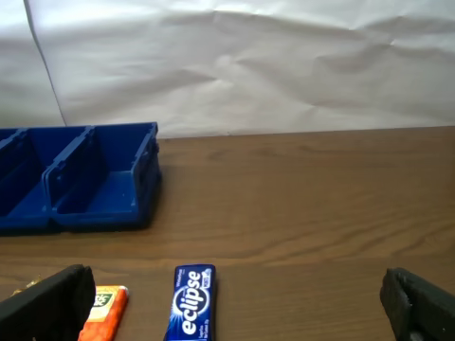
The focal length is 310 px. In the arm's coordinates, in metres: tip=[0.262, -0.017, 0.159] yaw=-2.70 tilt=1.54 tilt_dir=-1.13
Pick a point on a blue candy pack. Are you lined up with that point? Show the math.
Blue candy pack: pixel (191, 303)
Where the gripper would land if lowered vertically: below the image
Gap right in the image ≈ -0.048 m
Gap up in the image ≈ 0.099 m
Image right, in the arm's axes = (cos(yaw), sin(yaw)) = (cos(-2.70), sin(-2.70)) = (-0.904, -0.427)
Image up, in the arm's axes = (-sin(yaw), cos(yaw)) = (0.427, -0.904)
Move = gap right × image right + gap up × image up = -0.048 × (-0.904, -0.427) + 0.099 × (0.427, -0.904) = (0.086, -0.069) m
Target = tip + move = (0.262, -0.017) + (0.086, -0.069) = (0.348, -0.086) m
Length of the move = √(0.086² + (-0.069)²) = 0.110 m
Lined up (within 0.02 m)? 0.110 ≥ 0.02, so no
